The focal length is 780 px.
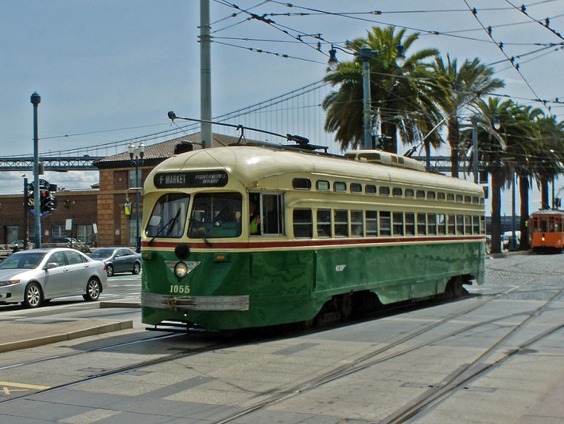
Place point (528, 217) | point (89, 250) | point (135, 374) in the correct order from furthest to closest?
1. point (528, 217)
2. point (89, 250)
3. point (135, 374)

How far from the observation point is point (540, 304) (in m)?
18.6

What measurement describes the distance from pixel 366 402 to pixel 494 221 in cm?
5149

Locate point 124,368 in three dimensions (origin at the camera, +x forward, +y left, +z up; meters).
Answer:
(9.91, 2.02, -2.00)

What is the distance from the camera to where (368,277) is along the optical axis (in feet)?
49.0

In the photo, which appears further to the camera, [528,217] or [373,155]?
[528,217]

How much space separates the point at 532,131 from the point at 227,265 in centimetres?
4806

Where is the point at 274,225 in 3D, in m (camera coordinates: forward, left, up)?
(12.41, 0.11, -0.22)

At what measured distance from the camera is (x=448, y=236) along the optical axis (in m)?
19.2

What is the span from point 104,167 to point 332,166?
5673 cm

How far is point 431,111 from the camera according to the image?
36.2 metres

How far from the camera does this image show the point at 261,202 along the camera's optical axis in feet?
40.0

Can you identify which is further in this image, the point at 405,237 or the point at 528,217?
the point at 528,217

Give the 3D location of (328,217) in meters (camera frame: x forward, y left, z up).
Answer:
(13.67, -0.81, -0.09)

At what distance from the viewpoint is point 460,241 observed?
20040 mm

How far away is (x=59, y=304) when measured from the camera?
820 inches

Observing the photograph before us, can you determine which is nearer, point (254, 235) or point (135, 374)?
point (135, 374)

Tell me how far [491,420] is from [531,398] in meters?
1.20

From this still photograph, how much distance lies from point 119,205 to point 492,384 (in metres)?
60.6

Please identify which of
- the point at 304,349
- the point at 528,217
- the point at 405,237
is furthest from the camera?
the point at 528,217

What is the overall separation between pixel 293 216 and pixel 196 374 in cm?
397

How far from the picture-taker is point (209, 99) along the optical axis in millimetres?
16182

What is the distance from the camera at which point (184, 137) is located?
6638cm
